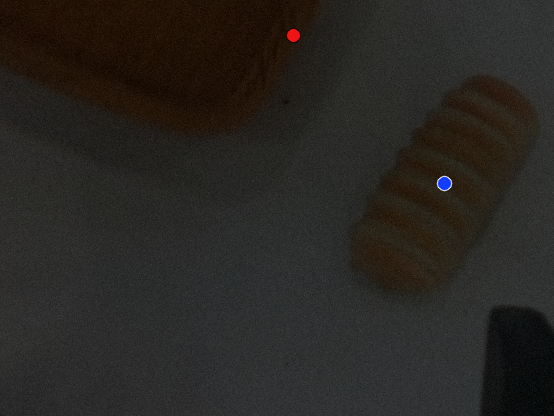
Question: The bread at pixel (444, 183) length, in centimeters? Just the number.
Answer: 14.3

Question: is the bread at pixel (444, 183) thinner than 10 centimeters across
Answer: Yes.

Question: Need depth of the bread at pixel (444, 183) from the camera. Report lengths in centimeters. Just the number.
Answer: 45.1

